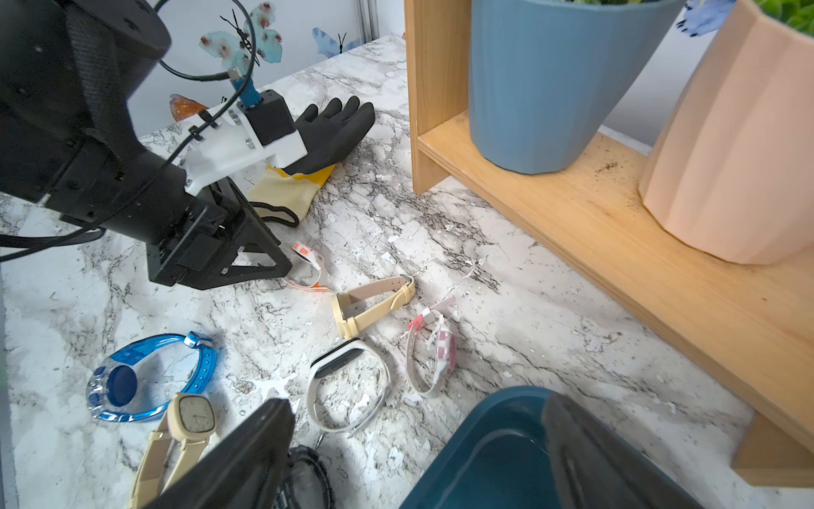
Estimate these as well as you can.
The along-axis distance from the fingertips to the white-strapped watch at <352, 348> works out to 117 millimetres.
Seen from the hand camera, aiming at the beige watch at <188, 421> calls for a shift down.
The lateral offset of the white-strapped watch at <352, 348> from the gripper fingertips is 49 millimetres to the left.
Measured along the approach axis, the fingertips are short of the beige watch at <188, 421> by 67 millimetres.
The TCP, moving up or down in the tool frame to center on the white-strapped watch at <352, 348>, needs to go 87 millimetres down.
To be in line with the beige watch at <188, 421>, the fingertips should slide 158 millimetres to the left.
